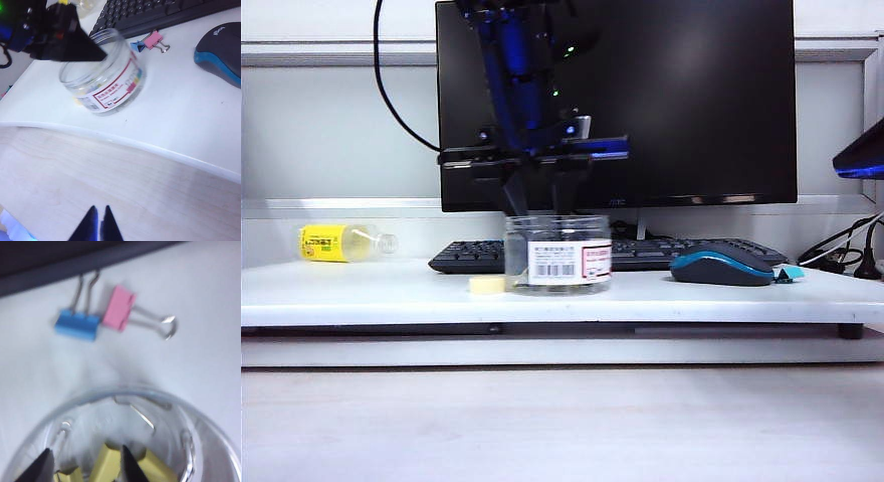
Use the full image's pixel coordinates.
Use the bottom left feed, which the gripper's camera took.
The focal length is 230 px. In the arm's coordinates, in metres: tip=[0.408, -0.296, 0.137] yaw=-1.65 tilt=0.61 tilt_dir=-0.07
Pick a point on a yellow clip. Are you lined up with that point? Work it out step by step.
Yellow clip: pixel (108, 467)
Spot straight below the gripper: (94, 429)
Gap right in the picture ≈ 0.010 m
Gap up in the picture ≈ -0.021 m
Picture right, in the arm's axes = (cos(yaw), sin(yaw)) = (cos(-1.65), sin(-1.65)) = (-0.079, -0.997)
Picture up, in the arm's axes = (-sin(yaw), cos(yaw)) = (0.997, -0.079)
Move = gap right × picture right + gap up × picture up = 0.010 × (-0.079, -0.997) + (-0.021) × (0.997, -0.079) = (-0.022, -0.008) m
New position = tip + move = (0.408, -0.296) + (-0.022, -0.008) = (0.386, -0.304) m
Distance to move = √((-0.022)² + (-0.008)²) = 0.023 m
Lined up (within 0.02 m)? 0.023 ≥ 0.02, so no
